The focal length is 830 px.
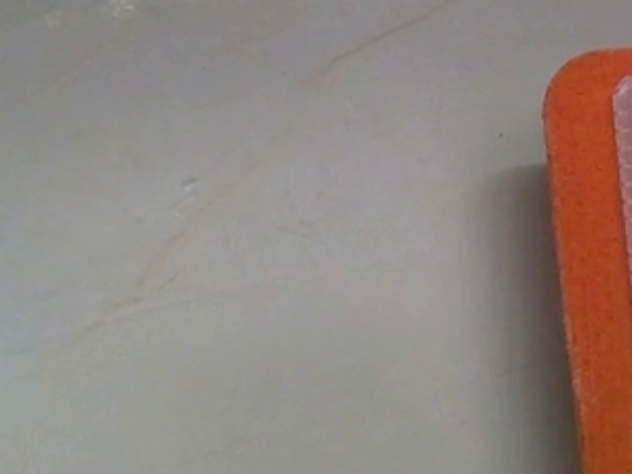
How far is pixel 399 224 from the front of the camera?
0.110m

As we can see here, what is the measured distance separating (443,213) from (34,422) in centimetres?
5.8

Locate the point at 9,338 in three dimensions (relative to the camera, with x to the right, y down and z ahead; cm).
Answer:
(-3.8, 1.3, 10.5)

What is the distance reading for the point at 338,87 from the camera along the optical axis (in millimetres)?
113

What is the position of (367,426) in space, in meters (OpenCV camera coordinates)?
(0.007, 0.024, 0.104)

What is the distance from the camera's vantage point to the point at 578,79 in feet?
0.334

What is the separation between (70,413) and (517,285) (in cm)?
5.9

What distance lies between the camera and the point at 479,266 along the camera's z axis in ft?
0.357

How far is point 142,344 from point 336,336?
2.4cm

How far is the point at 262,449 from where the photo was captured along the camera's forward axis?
0.339 feet

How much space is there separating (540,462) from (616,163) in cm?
3.9

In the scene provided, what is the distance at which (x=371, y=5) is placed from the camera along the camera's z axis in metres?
0.115

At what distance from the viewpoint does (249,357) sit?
0.346 feet

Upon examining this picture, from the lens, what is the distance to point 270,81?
0.369ft

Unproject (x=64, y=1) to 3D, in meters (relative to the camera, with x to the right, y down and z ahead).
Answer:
(-0.033, -0.031, 0.113)

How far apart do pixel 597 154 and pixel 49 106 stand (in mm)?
70

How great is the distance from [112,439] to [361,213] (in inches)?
1.67

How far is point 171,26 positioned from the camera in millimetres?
113
